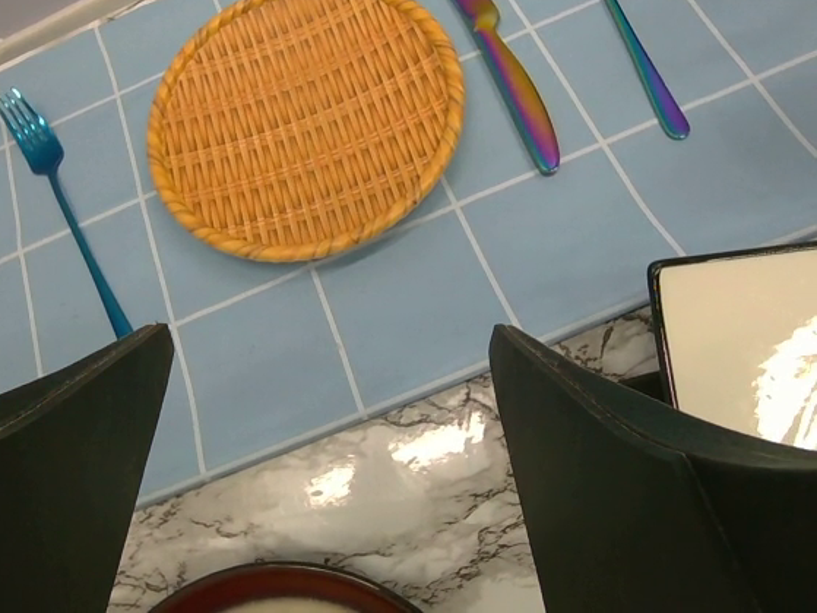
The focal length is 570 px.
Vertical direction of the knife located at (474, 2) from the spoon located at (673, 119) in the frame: up
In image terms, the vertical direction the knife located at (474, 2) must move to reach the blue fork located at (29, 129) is down.
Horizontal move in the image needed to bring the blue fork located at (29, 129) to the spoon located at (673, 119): right.
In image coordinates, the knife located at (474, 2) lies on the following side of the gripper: right.
